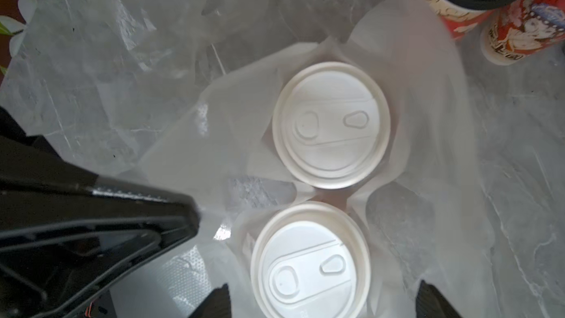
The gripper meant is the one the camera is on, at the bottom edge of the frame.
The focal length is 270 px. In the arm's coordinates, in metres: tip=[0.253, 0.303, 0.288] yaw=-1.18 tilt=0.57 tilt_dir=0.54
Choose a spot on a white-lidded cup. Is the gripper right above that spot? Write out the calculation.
White-lidded cup: at (311, 252)
Where the gripper would land: (331, 241)
Gap right in the image ≈ -0.014 m
Gap up in the image ≈ -0.008 m
Image right, in the arm's axes = (cos(yaw), sin(yaw)) = (cos(-1.18), sin(-1.18)) = (0.381, -0.925)
Image up, in the arm's axes = (-sin(yaw), cos(yaw)) = (0.925, 0.381)
Move = gap right * image right + gap up * image up = -0.014 * (0.381, -0.925) + (-0.008) * (0.925, 0.381) = (-0.013, 0.010) m
Goal = tip + move = (0.253, 0.303) + (-0.013, 0.010) = (0.240, 0.313) m
Length of the move = sqrt((-0.013)^2 + 0.010^2) = 0.016 m
Lined up (within 0.02 m)? 0.016 < 0.02, so yes
